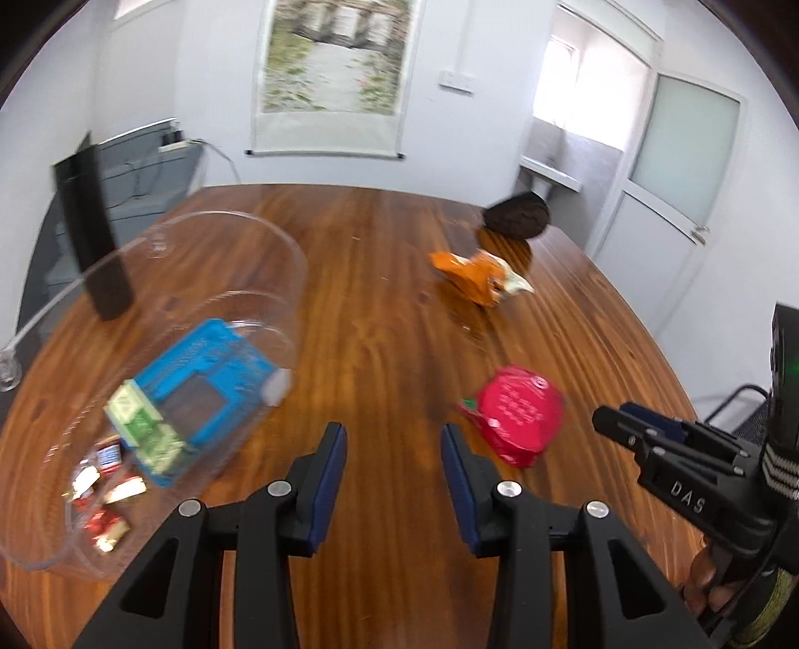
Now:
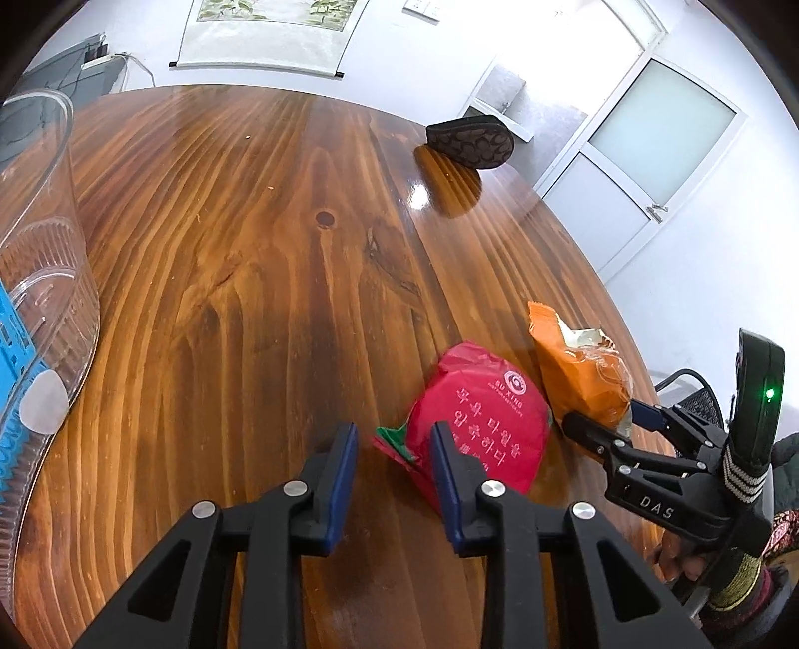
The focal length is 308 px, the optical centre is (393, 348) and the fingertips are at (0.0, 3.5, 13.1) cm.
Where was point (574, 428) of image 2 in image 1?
[604, 421]
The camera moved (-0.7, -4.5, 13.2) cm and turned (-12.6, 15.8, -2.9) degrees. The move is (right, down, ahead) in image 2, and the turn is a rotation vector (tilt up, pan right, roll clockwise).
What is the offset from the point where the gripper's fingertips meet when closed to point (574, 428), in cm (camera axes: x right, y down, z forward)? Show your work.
In image 1: (604, 421)
Lens distortion: too large to triangulate
Depth ≈ 17.1 cm
Right of the camera ≈ 11.9 cm
Down from the camera ≈ 5.2 cm
Offset = (right, down, depth) − fingertips = (11.9, 5.2, 17.1) − (0.0, 3.5, 13.1) = (11.9, 1.7, 4.0) cm
Is that point where the fingertips would close? no
